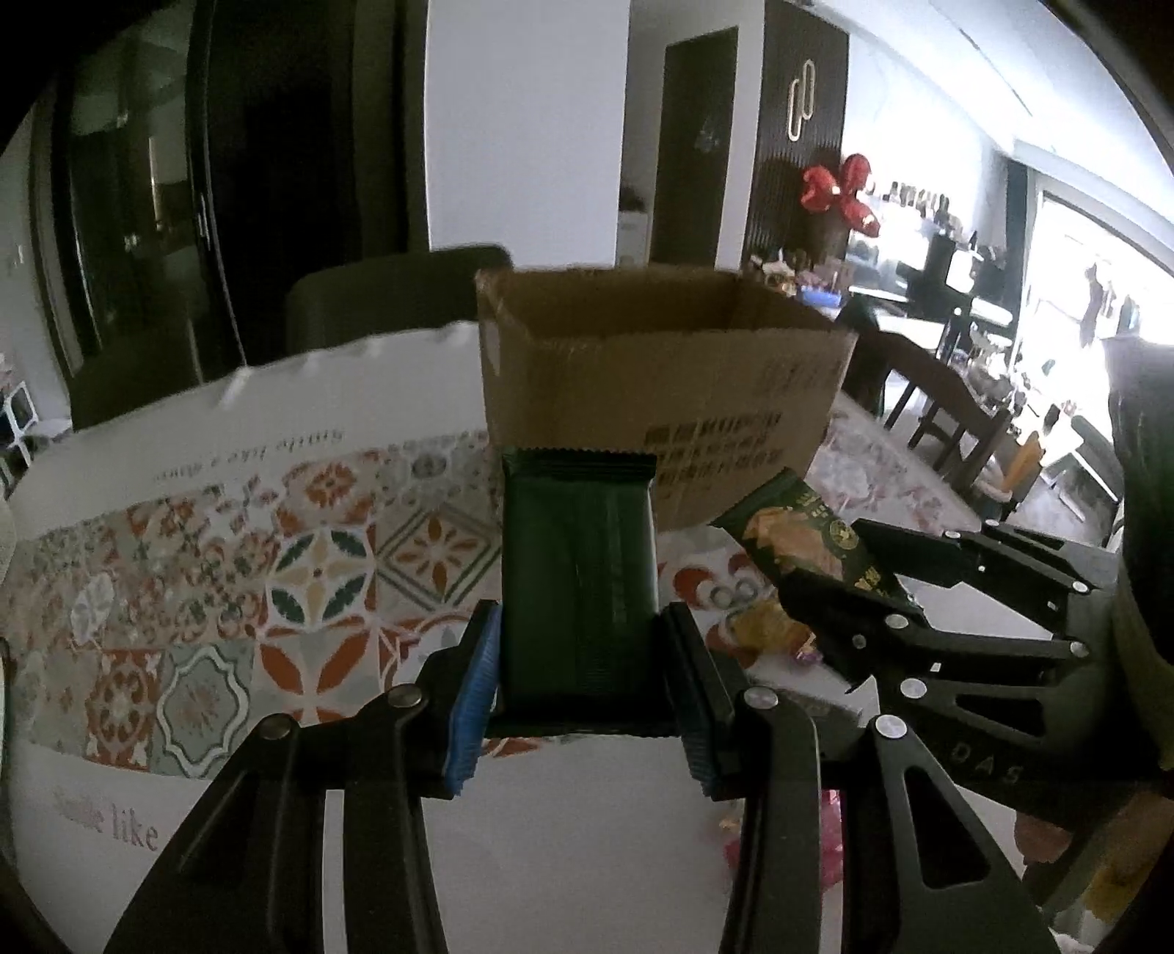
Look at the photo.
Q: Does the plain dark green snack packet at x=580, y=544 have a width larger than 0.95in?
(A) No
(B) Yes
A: (B)
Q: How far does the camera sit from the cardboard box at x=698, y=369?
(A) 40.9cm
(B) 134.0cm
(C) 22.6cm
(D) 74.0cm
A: (C)
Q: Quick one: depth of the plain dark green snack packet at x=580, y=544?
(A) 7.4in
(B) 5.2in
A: (B)
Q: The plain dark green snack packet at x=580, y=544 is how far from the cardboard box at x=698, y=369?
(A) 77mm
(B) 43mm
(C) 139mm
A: (C)
